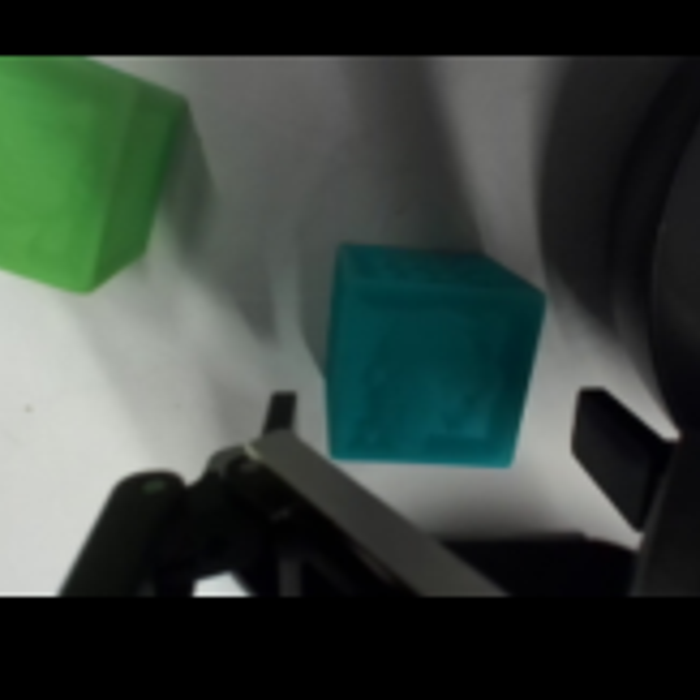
the green cube located at column 23, row 165 camera distance: 123 millimetres.
d_depth(point column 6, row 431, the blue cube located at column 431, row 358): 53 millimetres.
point column 633, row 242 to point column 581, row 161 straight line: 56 millimetres.
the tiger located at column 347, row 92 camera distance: No tiger in this image.
